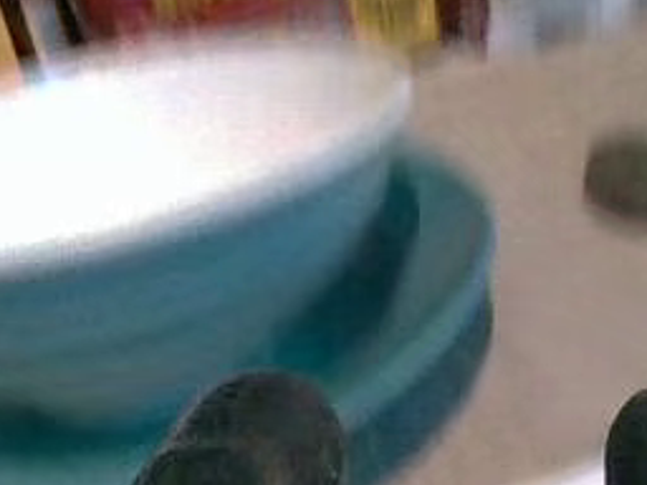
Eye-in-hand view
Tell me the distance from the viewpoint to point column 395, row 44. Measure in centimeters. 52.3
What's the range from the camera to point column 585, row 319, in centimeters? 26.4
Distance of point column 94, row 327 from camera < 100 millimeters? no
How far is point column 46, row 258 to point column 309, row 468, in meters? 0.095
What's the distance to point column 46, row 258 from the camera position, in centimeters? 17.2
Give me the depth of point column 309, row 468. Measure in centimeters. 9.0
